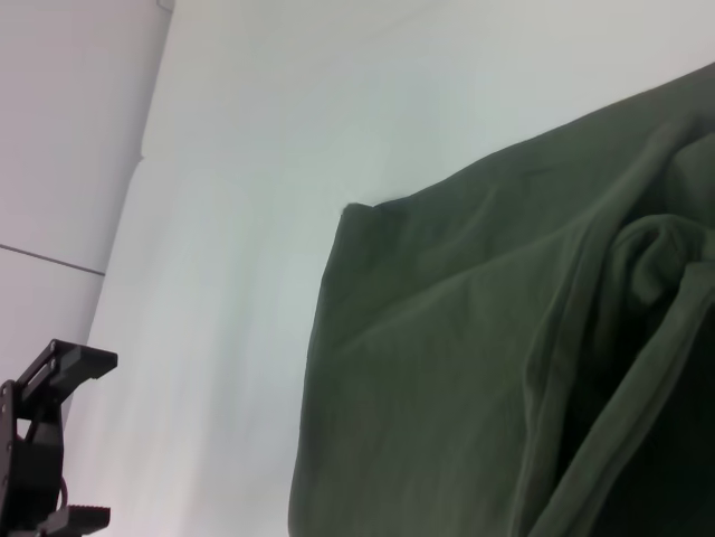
**In terms of distance from the camera, does the spot at 310,391 exceed the spot at 178,329?**
no

**Estimate the real-world distance between the spot at 178,329 and the spot at 207,395. (Unit: metres) Digits only.**
0.107

**What is the distance between the camera and the spot at 631,441? (Unit: metres) Digits only.**
0.255

**What's the as-the-crow-flies distance from the spot at 597,382 to the spot at 310,391? (Unit: metres) Digits only.**
0.197

**Distance from camera: which is greater, the spot at 597,382 or the spot at 461,355?**
spot at 461,355

**Depth-wise, how much farther is the spot at 207,395 than the spot at 391,519? (Unit: metres) Digits only.**
0.211

